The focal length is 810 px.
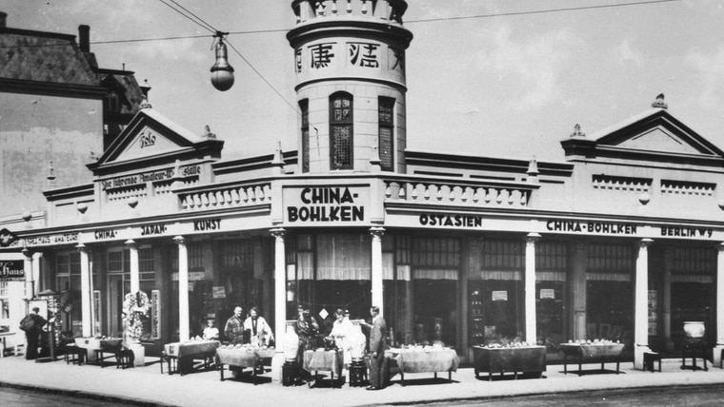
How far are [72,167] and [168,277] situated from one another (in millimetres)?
14321

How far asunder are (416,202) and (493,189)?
249 cm

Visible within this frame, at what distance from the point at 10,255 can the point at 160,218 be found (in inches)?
406

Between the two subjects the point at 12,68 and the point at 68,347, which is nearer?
the point at 68,347

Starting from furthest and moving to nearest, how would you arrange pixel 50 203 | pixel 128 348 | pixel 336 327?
pixel 50 203 → pixel 128 348 → pixel 336 327

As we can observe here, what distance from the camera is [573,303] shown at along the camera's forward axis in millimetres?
23875

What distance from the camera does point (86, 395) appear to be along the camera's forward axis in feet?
57.4

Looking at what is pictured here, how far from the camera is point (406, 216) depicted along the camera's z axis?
785 inches

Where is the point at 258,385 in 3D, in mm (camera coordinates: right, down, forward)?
(-2386, 4212, 18734)

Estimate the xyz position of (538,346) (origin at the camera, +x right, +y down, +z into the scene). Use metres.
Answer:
(4.30, 3.49, 19.75)

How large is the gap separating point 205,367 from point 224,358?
274 centimetres

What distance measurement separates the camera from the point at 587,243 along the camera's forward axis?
24.2 metres

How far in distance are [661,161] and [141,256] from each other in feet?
56.4

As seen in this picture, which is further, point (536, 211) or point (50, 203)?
point (50, 203)

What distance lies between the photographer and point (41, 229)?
90.0ft

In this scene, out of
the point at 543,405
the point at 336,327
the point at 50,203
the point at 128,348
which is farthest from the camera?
the point at 50,203

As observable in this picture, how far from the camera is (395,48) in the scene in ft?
73.7

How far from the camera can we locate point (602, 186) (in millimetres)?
25047

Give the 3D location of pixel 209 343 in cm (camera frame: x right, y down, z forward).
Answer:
(-406, 373, 2155)

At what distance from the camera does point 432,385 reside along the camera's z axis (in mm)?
18422

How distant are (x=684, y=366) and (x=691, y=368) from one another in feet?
0.87

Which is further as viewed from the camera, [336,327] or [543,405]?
[336,327]

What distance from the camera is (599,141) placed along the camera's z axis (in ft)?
82.4
